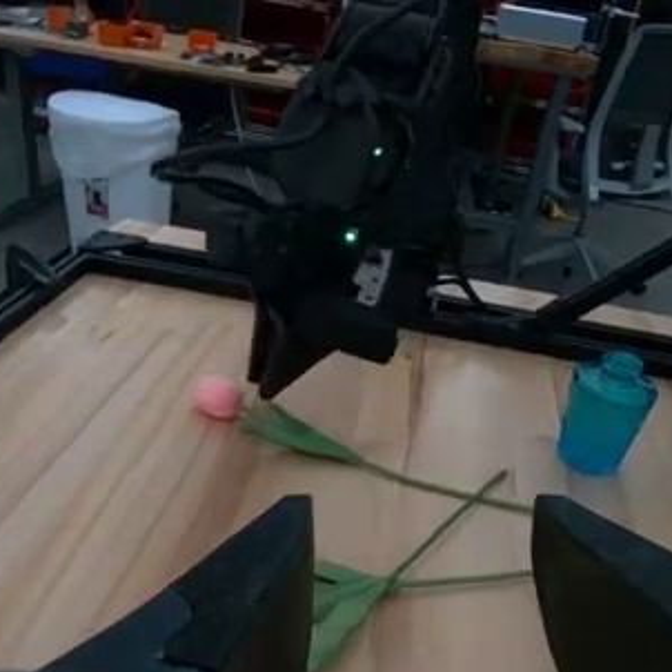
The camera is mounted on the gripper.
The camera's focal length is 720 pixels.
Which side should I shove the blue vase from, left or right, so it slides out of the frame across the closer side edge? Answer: Left
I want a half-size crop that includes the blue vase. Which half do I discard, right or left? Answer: Left
